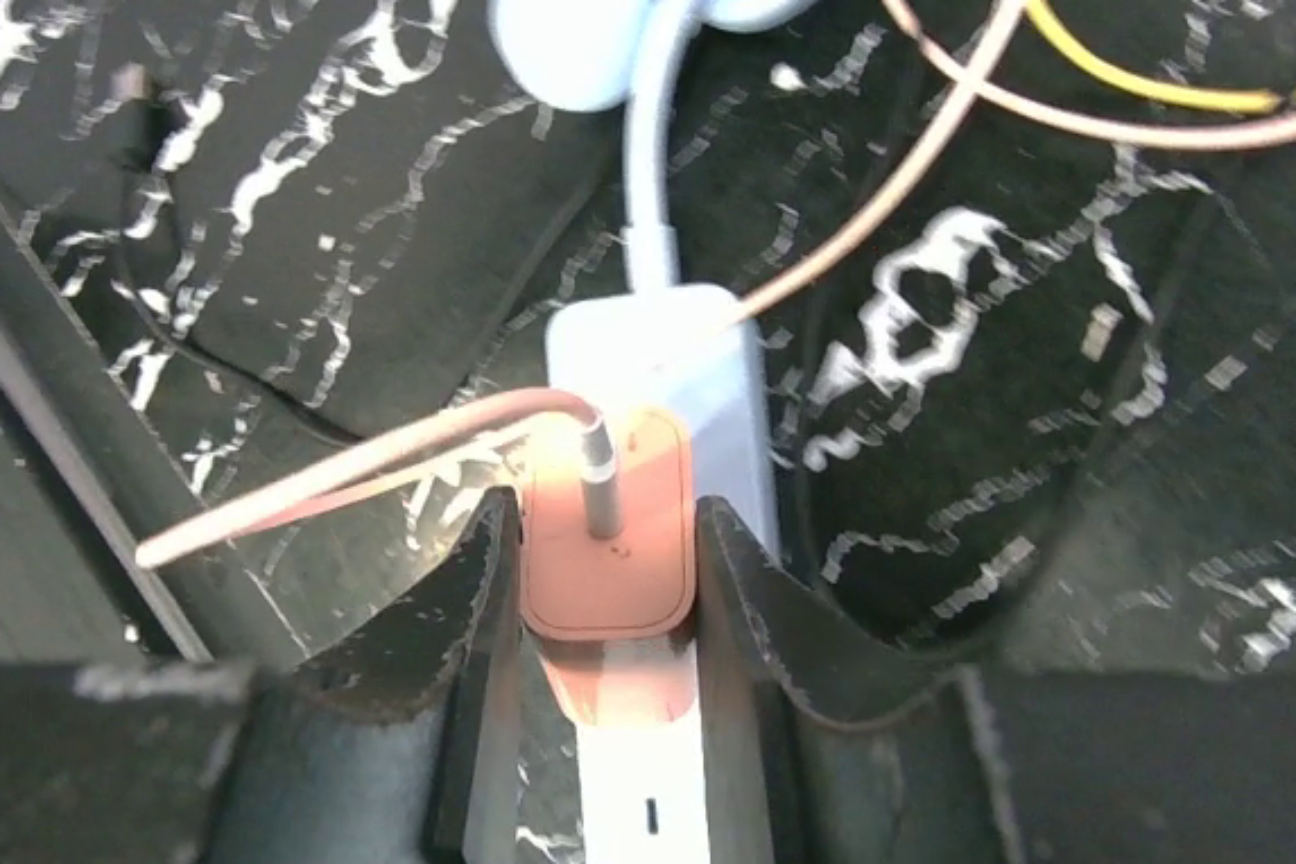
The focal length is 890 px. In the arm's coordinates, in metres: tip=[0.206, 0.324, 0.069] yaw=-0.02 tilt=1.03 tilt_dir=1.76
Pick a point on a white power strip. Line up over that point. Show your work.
White power strip: pixel (688, 824)
Going straight down, the gripper lands at: (618, 516)
Error right in the image ≈ 0.000 m
Error up in the image ≈ -0.062 m
Image right, in the arm's axes = (cos(yaw), sin(yaw)) = (cos(-0.02), sin(-0.02)) = (1.000, -0.020)
Image up, in the arm's axes = (-sin(yaw), cos(yaw)) = (0.020, 1.000)
Move = error right × image right + error up × image up = 0.000 × (1.000, -0.020) + (-0.062) × (0.020, 1.000) = (-0.001, -0.062) m
New position = tip + move = (0.206, 0.324) + (-0.001, -0.062) = (0.205, 0.262) m
Length of the move = √((-0.001)² + (-0.062)²) = 0.062 m
Already lined up (within 0.02 m)? 0.062 ≥ 0.02, so no
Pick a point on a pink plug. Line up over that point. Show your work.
Pink plug: pixel (609, 530)
Going straight down, the gripper lands at: (618, 516)
Error right in the image ≈ 0.004 m
Error up in the image ≈ -0.002 m
Image right, in the arm's axes = (cos(yaw), sin(yaw)) = (cos(-0.02), sin(-0.02)) = (1.000, -0.020)
Image up, in the arm's axes = (-sin(yaw), cos(yaw)) = (0.020, 1.000)
Move = error right × image right + error up × image up = 0.004 × (1.000, -0.020) + (-0.002) × (0.020, 1.000) = (0.004, -0.002) m
New position = tip + move = (0.206, 0.324) + (0.004, -0.002) = (0.210, 0.322) m
Length of the move = √(0.004² + (-0.002)²) = 0.004 m
Already lined up (within 0.02 m)? 0.004 < 0.02, so yes
